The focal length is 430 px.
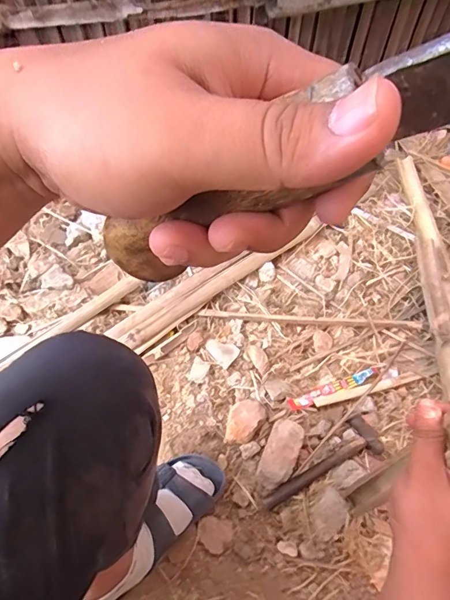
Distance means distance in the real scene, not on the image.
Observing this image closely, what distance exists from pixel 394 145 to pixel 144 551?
1.121m

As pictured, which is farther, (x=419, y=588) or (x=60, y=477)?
(x=60, y=477)

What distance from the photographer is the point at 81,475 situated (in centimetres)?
35.7

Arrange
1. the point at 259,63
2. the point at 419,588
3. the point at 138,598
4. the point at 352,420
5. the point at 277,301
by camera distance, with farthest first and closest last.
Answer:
the point at 277,301
the point at 352,420
the point at 138,598
the point at 419,588
the point at 259,63

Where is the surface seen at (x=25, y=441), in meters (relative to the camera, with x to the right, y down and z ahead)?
(-0.159, 0.113, 0.344)

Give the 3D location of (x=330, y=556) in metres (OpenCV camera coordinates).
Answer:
(0.164, 0.398, 0.672)

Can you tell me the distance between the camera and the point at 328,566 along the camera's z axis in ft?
2.198

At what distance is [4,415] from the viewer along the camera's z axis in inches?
14.02

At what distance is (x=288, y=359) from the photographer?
855mm

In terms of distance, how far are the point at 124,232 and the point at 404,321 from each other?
2.651ft

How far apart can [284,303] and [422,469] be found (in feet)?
1.930

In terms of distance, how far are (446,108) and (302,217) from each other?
5.6 cm

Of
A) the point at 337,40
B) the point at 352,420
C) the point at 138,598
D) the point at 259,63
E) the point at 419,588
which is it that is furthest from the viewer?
the point at 337,40

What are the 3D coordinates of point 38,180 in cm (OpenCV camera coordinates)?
(-7.0, -4.5, 16.3)

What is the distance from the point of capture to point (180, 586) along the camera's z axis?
26.52 inches

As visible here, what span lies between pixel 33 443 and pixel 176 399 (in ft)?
1.594

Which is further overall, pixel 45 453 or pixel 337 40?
pixel 337 40

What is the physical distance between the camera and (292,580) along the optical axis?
0.674 metres

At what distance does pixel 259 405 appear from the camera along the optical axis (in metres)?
0.779

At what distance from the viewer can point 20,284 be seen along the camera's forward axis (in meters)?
0.913

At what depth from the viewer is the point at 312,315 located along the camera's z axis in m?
0.895

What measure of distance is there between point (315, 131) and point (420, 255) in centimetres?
85.7
